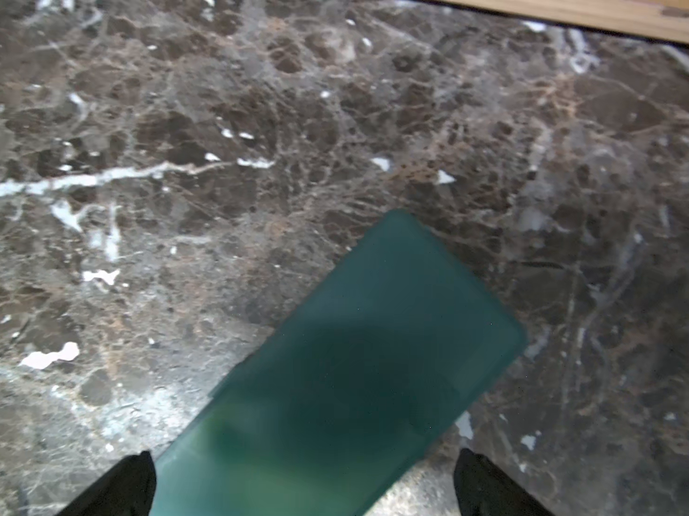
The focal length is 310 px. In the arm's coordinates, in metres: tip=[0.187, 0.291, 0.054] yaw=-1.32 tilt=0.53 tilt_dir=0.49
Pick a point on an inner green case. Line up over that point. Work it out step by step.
Inner green case: pixel (318, 421)
Where the gripper would land: (315, 413)
Offset right in the picture ≈ 0.001 m
Offset up in the picture ≈ -0.002 m
Picture right, in the arm's axes = (cos(yaw), sin(yaw)) = (cos(-1.32), sin(-1.32)) = (0.248, -0.969)
Picture up, in the arm's axes = (-sin(yaw), cos(yaw)) = (0.969, 0.248)
Move = offset right × picture right + offset up × picture up = 0.001 × (0.248, -0.969) + (-0.002) × (0.969, 0.248) = (-0.002, -0.001) m
Goal = tip + move = (0.187, 0.291) + (-0.002, -0.001) = (0.185, 0.290) m
Length of the move = √((-0.002)² + (-0.001)²) = 0.002 m
Already lined up (within 0.02 m)? 0.002 < 0.02, so yes
